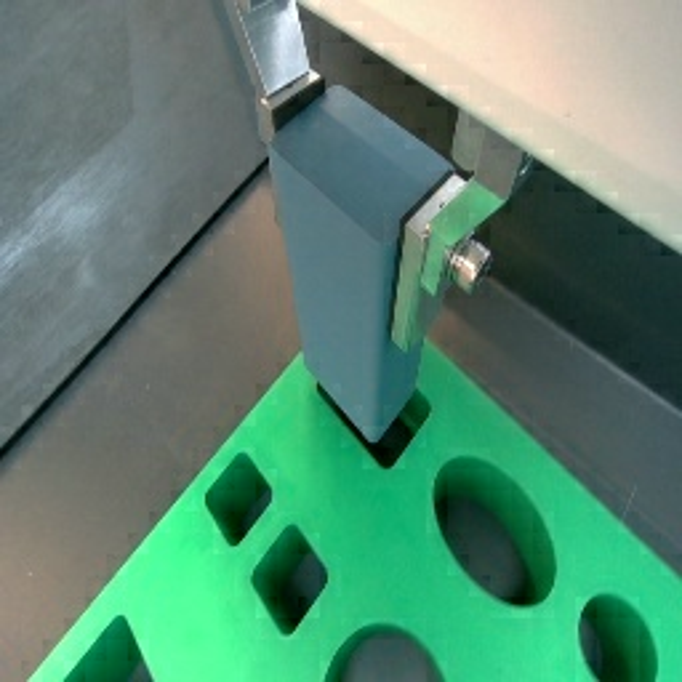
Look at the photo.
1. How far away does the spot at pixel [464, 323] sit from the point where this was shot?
276 mm.
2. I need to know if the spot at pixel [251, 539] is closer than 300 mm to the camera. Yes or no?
Yes.
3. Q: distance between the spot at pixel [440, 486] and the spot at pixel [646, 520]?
110 mm.
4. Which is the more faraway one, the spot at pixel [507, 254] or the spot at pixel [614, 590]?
The spot at pixel [507, 254].
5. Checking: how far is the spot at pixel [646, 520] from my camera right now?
216 mm.
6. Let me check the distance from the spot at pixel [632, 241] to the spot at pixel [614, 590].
132 mm.
